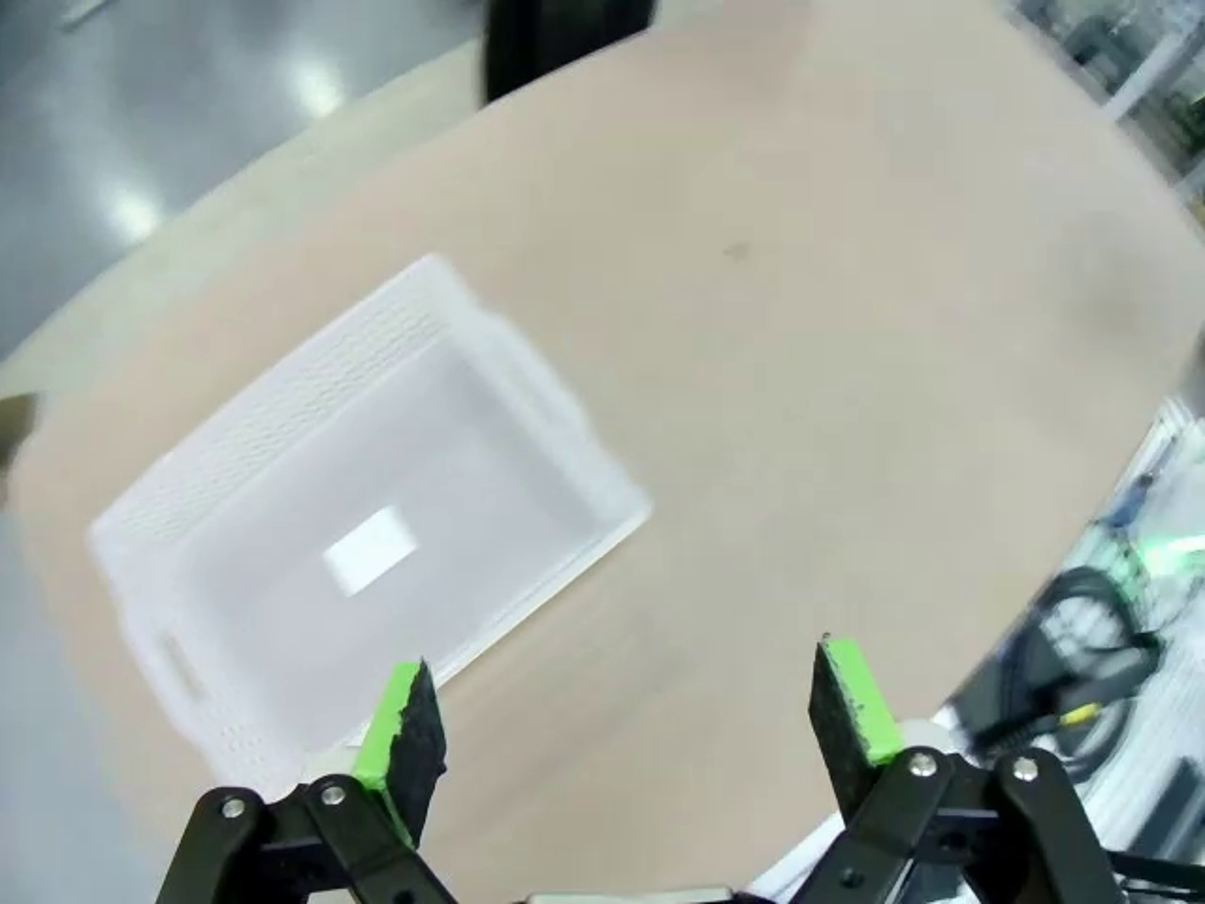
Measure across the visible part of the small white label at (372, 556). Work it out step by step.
Physical size: about 3.5 cm
Edges: (352, 529), (384, 572)
Size in pixels = sqrt((384 - 352)^2 + (572 - 529)^2) = 54 px
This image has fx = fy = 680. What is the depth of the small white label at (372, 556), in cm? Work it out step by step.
Distance = focal length * physical size / size in pixels = 680 * 3.5 / 54 = 44.1 cm
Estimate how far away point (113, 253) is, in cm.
140.5
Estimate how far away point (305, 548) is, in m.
0.42
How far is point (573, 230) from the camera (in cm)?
48.9
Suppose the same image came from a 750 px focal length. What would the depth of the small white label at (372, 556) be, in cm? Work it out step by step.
Distance = focal length * physical size / size in pixels = 750 * 3.5 / 54 = 48.6 cm
